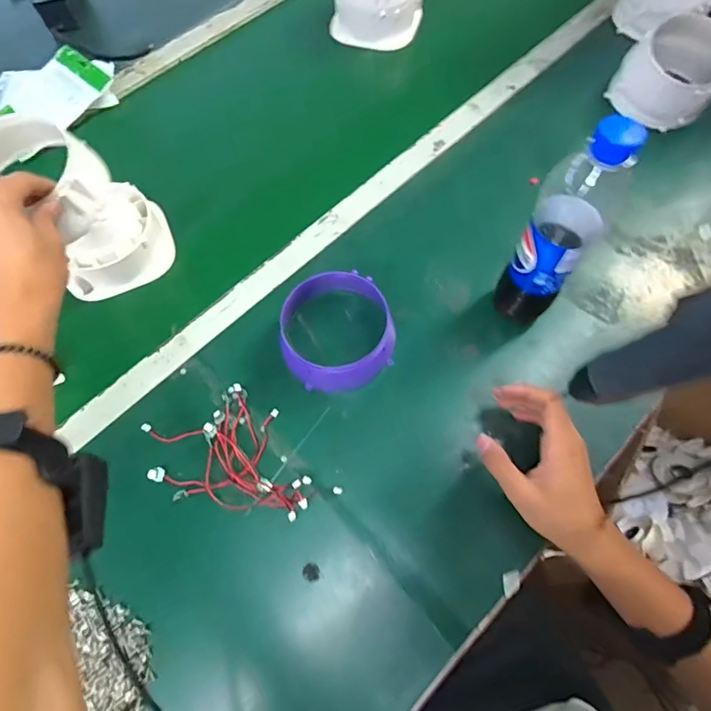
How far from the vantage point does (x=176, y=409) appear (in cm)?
47.6

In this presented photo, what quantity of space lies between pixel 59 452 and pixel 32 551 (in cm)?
7.2

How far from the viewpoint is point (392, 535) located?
0.427 meters

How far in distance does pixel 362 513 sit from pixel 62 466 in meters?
0.260

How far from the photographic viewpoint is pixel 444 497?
1.436 ft

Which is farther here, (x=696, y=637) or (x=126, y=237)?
(x=126, y=237)

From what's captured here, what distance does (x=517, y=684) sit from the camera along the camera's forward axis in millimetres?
520

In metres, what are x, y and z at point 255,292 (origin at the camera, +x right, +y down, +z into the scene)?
(-0.120, -0.076, 0.531)

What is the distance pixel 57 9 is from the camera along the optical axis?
69.6 cm

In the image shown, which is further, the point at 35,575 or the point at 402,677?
the point at 402,677

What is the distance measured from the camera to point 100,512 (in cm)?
31.8

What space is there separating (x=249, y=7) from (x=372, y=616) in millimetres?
900

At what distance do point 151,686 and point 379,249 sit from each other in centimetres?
50.0

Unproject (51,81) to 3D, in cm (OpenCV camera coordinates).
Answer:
(-44.3, -40.0, 64.4)

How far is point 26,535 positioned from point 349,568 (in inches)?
10.57

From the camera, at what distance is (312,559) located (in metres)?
0.418

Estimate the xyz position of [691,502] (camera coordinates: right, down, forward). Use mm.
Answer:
(661, 289, 867)

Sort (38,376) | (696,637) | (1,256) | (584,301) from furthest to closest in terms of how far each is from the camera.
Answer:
(584,301) → (696,637) → (1,256) → (38,376)

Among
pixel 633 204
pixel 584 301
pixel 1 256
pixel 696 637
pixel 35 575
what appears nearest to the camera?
pixel 35 575

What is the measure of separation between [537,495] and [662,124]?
57.1 centimetres

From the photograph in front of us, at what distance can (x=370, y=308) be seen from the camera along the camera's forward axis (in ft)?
1.714

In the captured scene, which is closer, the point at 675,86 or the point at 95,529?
the point at 95,529

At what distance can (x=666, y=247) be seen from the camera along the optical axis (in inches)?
21.27
